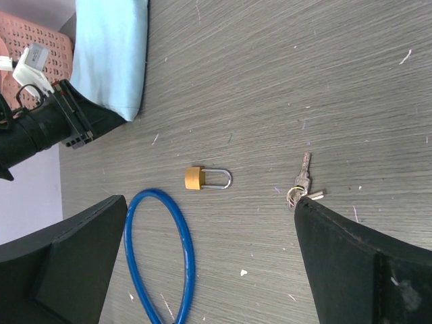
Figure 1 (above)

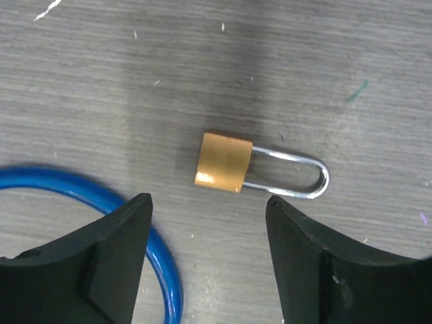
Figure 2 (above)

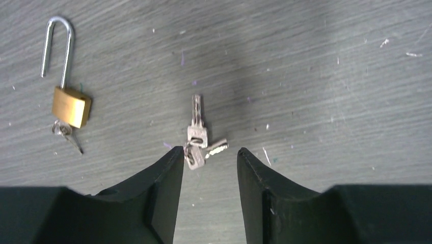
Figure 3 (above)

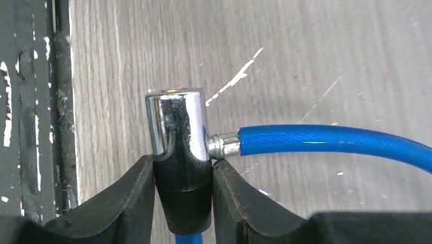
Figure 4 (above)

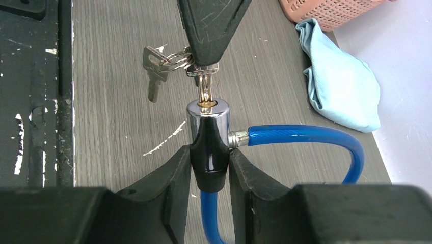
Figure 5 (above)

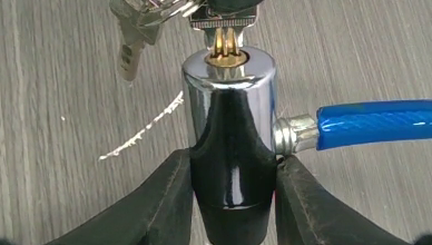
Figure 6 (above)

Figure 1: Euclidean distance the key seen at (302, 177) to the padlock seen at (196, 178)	14.2 cm.
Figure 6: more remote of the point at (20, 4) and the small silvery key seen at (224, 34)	The point at (20, 4).
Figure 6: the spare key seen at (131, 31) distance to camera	12.8 cm.
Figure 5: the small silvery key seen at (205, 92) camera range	11.9 cm.
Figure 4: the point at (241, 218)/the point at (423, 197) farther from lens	The point at (423, 197).
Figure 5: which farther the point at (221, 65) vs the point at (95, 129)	The point at (221, 65).
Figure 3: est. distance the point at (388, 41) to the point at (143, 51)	16.0 cm.
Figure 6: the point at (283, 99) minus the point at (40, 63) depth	6.9 cm.
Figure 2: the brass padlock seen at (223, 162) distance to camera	15.0 cm.
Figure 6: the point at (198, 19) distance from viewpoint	11.8 cm.
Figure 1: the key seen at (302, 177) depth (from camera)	29.1 cm.
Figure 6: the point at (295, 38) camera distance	32.1 cm.
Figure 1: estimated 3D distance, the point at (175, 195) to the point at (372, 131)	27.4 cm.
